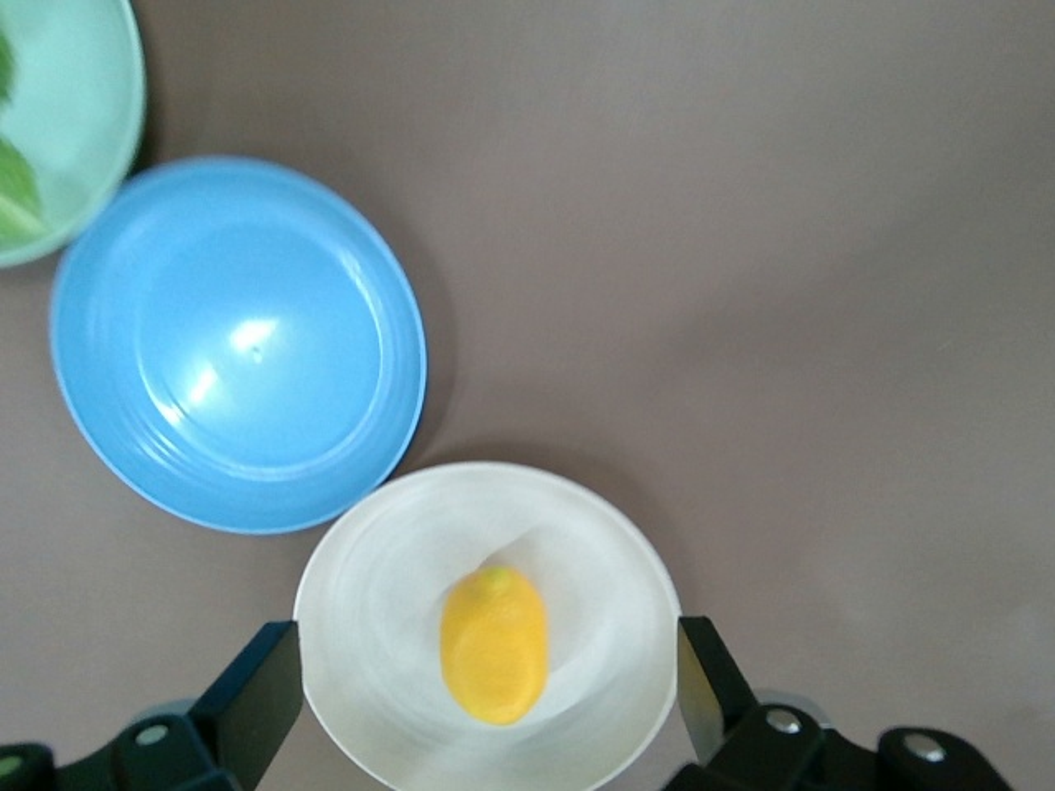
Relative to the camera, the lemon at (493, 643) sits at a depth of 32.5 centimetres.
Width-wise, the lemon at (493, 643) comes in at 5.8 centimetres.
